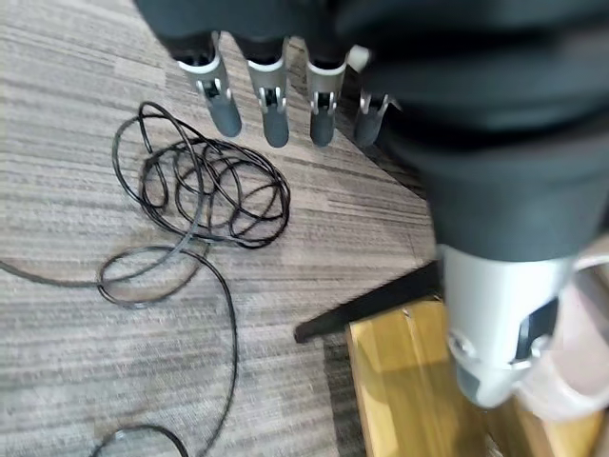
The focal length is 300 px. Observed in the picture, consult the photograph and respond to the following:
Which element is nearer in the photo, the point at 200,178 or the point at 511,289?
the point at 511,289

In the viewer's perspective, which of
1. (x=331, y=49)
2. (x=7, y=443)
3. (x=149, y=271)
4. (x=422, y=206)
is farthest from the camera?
(x=422, y=206)

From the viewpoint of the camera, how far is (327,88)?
5.18 inches

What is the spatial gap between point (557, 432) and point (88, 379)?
38.8cm

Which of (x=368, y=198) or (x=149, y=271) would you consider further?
(x=368, y=198)

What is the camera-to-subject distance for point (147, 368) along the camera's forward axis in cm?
32.1

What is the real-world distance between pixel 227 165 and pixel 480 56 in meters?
0.47

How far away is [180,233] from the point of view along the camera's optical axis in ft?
1.26

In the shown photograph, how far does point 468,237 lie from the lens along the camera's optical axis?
0.218ft

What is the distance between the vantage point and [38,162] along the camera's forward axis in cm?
35.6

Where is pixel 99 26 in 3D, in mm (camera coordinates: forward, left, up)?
(478, 340, 356)

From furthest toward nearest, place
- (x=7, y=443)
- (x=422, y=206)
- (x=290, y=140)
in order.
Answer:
(x=422, y=206), (x=290, y=140), (x=7, y=443)

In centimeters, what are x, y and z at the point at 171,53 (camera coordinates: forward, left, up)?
(10.3, 4.8, 6.7)

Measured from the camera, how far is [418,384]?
35.4 centimetres

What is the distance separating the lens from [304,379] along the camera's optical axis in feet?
1.30

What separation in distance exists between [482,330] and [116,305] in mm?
366

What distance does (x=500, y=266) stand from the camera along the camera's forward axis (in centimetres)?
6.6

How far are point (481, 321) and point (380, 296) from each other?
0.19 m

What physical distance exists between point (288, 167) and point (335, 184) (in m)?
0.10

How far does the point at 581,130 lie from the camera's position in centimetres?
4.7

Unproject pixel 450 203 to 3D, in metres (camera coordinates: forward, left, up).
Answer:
(0.065, -0.031, 0.009)

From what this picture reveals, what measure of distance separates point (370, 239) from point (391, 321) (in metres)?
0.22
